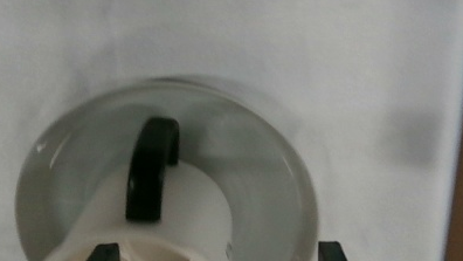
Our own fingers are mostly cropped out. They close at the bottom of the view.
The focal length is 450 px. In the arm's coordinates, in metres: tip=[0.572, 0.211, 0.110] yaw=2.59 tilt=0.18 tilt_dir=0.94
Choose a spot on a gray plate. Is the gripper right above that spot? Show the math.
Gray plate: pixel (268, 176)
Going straight down, the gripper lands at: (230, 144)
Error right in the picture ~ 0.022 m
Error up in the picture ~ -0.021 m
Picture right, in the arm's axes = (cos(yaw), sin(yaw)) = (cos(2.59), sin(2.59)) = (-0.852, 0.524)
Picture up, in the arm's axes = (-sin(yaw), cos(yaw)) = (-0.524, -0.852)
Move = error right * picture right + error up * picture up = 0.022 * (-0.852, 0.524) + (-0.021) * (-0.524, -0.852) = (-0.008, 0.029) m
New position = tip + move = (0.572, 0.211) + (-0.008, 0.029) = (0.564, 0.240) m
Distance to move = sqrt((-0.008)**2 + 0.029**2) = 0.030 m
Lined up (within 0.02 m)? 0.030 >= 0.02, so no
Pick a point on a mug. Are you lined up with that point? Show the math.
Mug: pixel (188, 214)
Going straight down, the gripper lands at: (230, 144)
Error right in the picture ~ -0.021 m
Error up in the picture ~ -0.022 m
Picture right, in the arm's axes = (cos(yaw), sin(yaw)) = (cos(2.59), sin(2.59)) = (-0.852, 0.524)
Picture up, in the arm's axes = (-sin(yaw), cos(yaw)) = (-0.524, -0.852)
Move = error right * picture right + error up * picture up = -0.021 * (-0.852, 0.524) + (-0.022) * (-0.524, -0.852) = (0.029, 0.008) m
New position = tip + move = (0.572, 0.211) + (0.029, 0.008) = (0.601, 0.219) m
Distance to move = sqrt(0.029**2 + 0.008**2) = 0.030 m
Lined up (within 0.02 m)? 0.030 >= 0.02, so no
